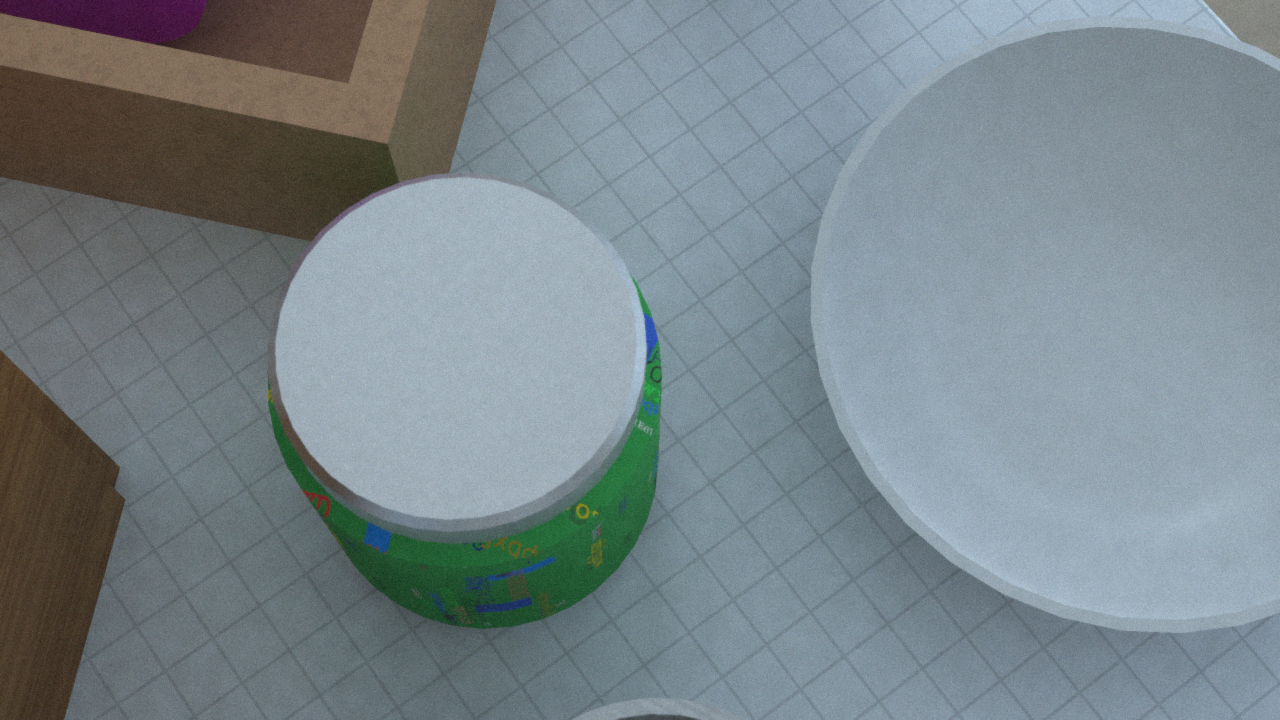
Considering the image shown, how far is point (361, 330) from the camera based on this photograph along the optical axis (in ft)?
1.240

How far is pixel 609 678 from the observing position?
1.487 ft

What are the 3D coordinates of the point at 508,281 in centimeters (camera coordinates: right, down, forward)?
(-2.7, -1.6, 38.1)

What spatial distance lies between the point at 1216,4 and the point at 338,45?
2.413ft

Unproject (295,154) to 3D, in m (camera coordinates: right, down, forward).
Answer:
(-0.081, -0.048, 0.434)

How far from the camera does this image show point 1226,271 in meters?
0.482

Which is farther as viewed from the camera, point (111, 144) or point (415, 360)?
point (111, 144)

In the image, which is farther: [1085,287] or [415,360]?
[1085,287]

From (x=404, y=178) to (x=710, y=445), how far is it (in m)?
0.103

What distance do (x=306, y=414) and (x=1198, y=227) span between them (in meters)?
0.245

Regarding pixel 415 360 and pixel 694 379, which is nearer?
pixel 415 360

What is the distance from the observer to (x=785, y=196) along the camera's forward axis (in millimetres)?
494

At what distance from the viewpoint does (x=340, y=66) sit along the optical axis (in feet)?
1.648

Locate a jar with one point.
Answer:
(469, 397)

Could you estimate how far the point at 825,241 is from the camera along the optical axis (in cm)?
44.5

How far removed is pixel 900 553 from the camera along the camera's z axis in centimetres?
46.3

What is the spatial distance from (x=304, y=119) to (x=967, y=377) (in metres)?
0.179

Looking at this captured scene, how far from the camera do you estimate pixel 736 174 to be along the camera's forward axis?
49.6 centimetres
